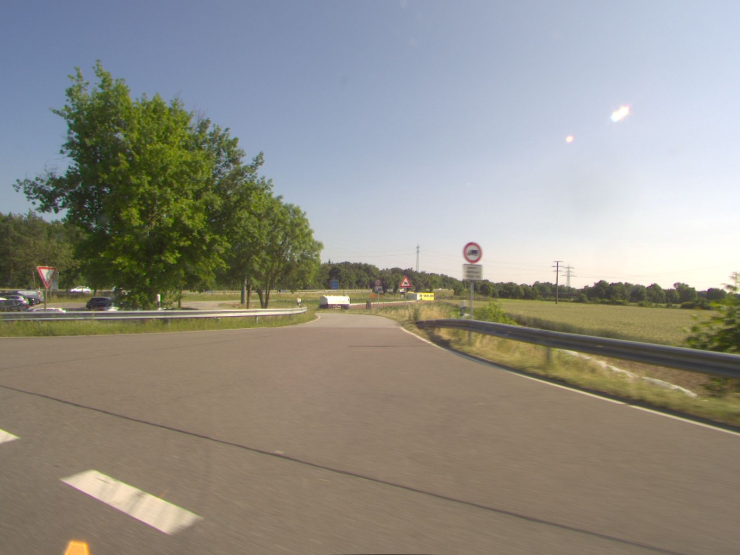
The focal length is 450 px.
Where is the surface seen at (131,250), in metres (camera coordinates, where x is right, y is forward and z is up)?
(-10.25, 19.92, 1.12)

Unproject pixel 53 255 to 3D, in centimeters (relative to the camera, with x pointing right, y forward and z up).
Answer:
(-4700, 6932, 304)

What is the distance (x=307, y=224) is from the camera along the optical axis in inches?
1459

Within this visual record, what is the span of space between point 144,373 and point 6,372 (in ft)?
8.72

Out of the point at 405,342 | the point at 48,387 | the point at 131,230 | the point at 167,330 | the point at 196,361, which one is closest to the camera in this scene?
the point at 48,387

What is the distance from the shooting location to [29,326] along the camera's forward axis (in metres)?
15.6

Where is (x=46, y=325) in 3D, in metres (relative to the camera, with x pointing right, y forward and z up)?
(-10.81, 15.56, -1.56)

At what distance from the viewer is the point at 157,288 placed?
21126 mm

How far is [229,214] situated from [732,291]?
19.4 meters

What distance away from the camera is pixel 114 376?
25.8 ft

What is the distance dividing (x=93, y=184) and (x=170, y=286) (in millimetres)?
5174

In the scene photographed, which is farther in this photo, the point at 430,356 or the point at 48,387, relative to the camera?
the point at 430,356

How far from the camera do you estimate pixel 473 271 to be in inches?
513

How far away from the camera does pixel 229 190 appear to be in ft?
70.7

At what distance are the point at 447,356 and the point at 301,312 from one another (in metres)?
18.7

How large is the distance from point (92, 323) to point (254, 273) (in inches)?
666

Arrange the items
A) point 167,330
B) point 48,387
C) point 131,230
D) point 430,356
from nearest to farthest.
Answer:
point 48,387, point 430,356, point 167,330, point 131,230

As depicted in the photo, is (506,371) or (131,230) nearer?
(506,371)

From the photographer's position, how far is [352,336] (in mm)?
14900

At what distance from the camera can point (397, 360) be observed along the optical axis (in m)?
9.74

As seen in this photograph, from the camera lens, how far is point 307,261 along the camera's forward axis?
35725mm

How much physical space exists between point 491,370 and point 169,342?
932 centimetres

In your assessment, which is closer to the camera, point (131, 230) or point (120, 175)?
point (120, 175)
